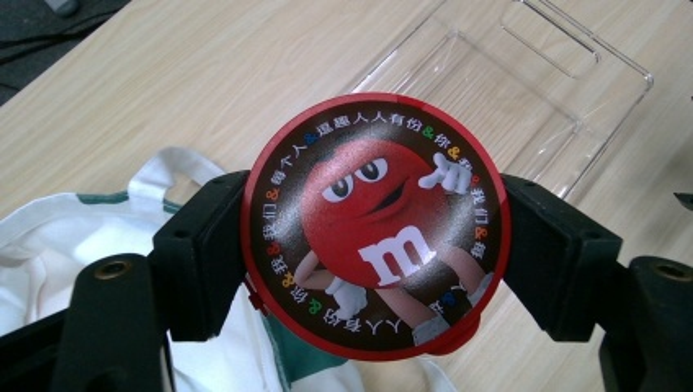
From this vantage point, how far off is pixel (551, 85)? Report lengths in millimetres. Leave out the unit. 338
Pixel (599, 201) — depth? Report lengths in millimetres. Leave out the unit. 312
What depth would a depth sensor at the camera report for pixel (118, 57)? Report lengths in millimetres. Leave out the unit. 346
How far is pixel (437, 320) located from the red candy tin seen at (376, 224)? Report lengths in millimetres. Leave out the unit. 25
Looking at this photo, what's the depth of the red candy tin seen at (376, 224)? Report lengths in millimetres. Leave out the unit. 81
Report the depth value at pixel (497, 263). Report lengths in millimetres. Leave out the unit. 81
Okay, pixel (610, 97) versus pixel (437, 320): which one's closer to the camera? pixel (437, 320)
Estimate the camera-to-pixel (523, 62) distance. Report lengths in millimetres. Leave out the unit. 344
